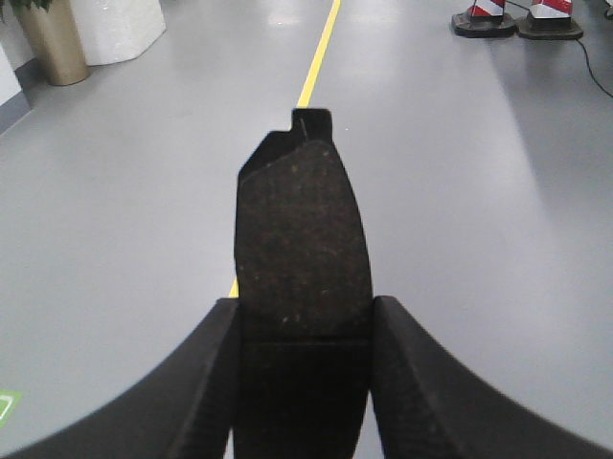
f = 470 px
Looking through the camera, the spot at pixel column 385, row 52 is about 2.99 m away.
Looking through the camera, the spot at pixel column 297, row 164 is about 0.12 m away.
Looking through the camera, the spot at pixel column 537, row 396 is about 1.19 m away.
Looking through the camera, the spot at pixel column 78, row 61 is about 2.86 m away.
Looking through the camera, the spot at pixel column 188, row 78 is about 2.83 m away.
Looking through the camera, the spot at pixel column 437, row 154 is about 2.05 m away.
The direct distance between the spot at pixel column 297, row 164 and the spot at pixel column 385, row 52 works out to 3.08 m.
